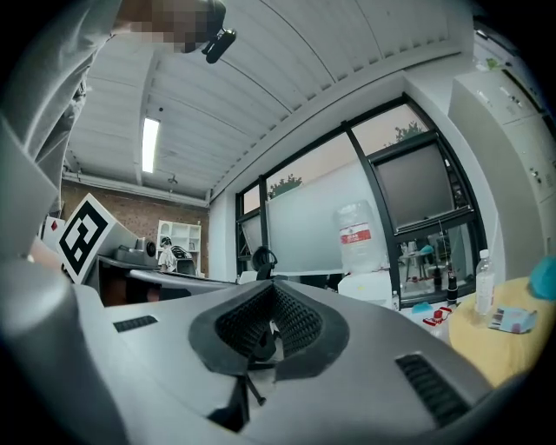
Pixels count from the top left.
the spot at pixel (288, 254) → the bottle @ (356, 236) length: 1.29 metres.
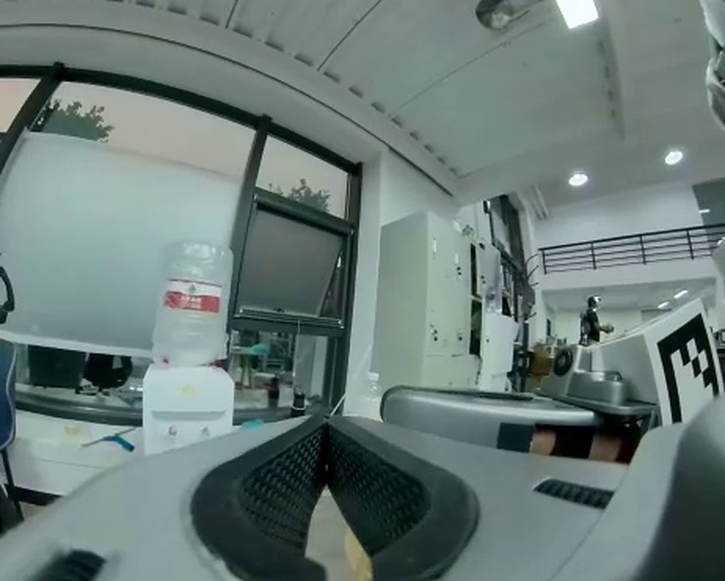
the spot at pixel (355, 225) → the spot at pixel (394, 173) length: 0.61 metres.
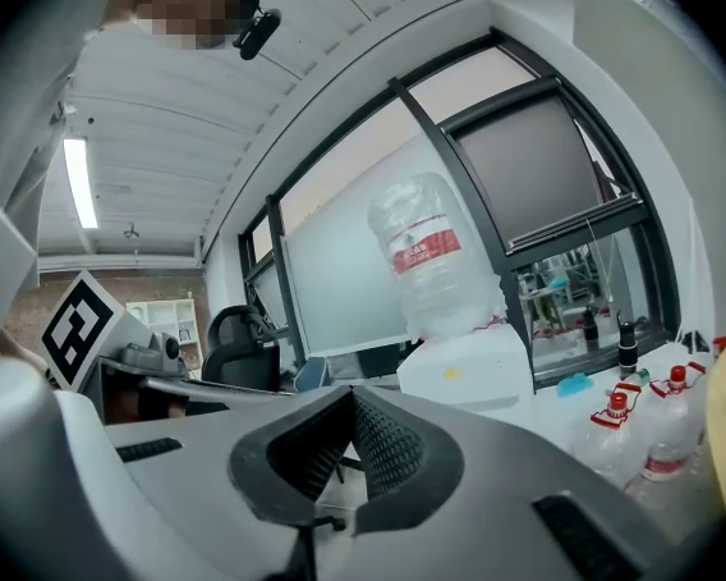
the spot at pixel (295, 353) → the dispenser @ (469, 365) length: 1.70 metres.
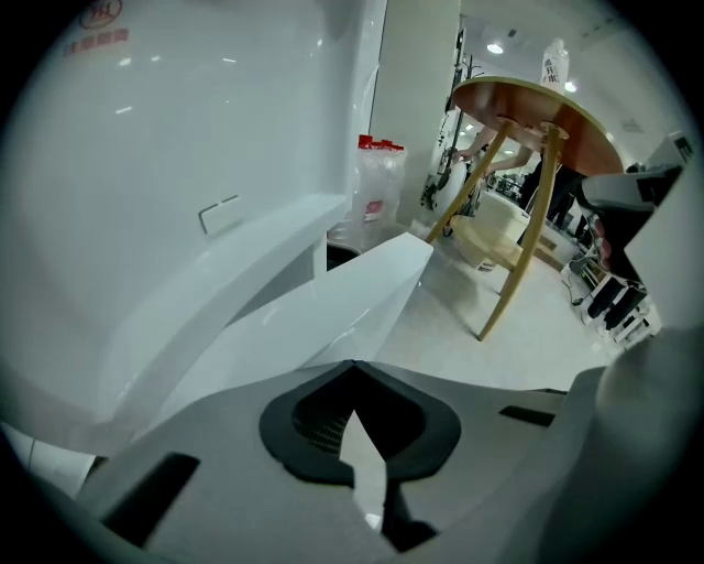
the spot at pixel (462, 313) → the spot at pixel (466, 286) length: 0.20 metres.
